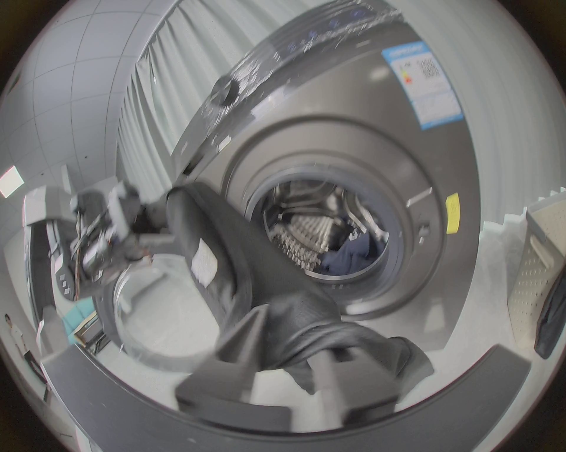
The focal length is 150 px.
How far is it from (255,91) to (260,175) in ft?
0.47

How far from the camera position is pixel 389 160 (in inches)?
6.51

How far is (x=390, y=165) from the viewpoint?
16.8 cm

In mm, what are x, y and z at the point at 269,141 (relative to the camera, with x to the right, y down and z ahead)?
(-24, -137, 230)

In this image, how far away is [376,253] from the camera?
38.9cm

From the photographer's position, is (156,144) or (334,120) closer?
(334,120)

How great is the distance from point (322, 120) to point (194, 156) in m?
0.28

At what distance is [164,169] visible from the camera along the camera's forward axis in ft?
3.55

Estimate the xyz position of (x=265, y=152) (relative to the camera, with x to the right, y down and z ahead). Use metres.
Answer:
(-0.031, -0.124, 0.244)

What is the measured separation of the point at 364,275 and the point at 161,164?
160.7 cm

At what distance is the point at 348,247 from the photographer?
42.8cm

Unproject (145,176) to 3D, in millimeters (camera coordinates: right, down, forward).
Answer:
(-1524, -541, 1286)

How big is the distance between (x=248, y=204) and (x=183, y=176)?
226 mm

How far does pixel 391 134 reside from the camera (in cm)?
14.6

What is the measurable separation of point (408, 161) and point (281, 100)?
191 millimetres

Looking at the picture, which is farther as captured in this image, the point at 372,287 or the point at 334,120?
the point at 372,287

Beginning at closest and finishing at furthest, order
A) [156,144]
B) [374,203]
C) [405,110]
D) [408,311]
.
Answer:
[405,110] → [374,203] → [408,311] → [156,144]

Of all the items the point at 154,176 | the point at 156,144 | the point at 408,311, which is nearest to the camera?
the point at 408,311

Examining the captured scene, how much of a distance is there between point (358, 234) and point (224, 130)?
47.9cm

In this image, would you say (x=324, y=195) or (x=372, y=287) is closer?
(x=372, y=287)

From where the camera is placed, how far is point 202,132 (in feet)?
0.86

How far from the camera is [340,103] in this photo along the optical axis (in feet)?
0.51

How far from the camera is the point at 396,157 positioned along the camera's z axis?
0.16 m
